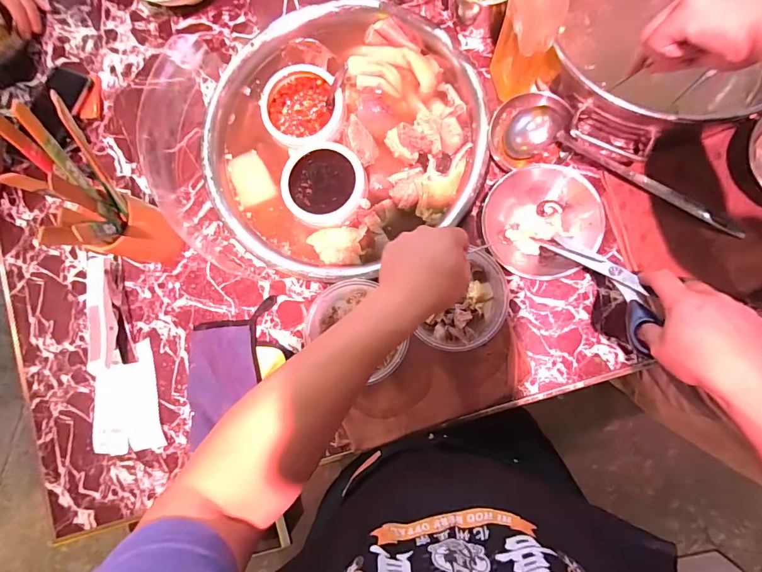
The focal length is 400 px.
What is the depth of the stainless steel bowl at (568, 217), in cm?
54.6
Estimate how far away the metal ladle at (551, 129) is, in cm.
54.1
